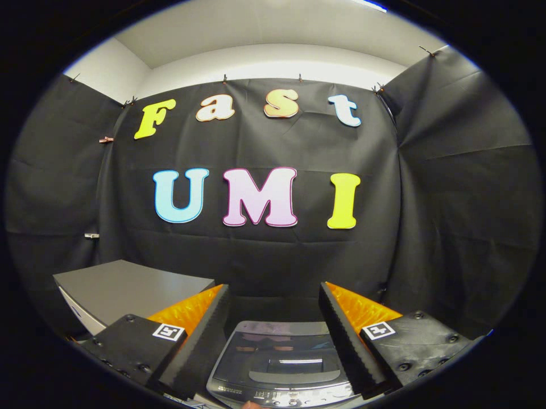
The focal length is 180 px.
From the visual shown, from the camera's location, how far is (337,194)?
0.840 meters

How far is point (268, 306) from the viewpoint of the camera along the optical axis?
82.7cm

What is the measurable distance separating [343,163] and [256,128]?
0.483m

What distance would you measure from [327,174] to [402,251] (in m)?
0.626

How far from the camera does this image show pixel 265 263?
0.841 metres

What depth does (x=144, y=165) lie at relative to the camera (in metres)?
0.834

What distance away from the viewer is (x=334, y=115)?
855 mm

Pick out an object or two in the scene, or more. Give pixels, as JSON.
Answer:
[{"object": "grey box-like cabinet", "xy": [130, 289]}, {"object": "small grey washing machine", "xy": [280, 363]}]

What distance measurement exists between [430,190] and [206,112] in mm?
1251

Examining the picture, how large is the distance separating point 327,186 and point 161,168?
875 mm

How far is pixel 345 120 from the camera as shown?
0.851 metres

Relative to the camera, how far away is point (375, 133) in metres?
0.844

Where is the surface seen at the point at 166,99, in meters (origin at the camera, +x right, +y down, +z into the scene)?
(-0.712, -0.806, 0.848)

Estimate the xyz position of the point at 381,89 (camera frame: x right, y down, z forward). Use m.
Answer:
(0.702, -0.879, 0.792)

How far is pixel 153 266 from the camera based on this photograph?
831 millimetres
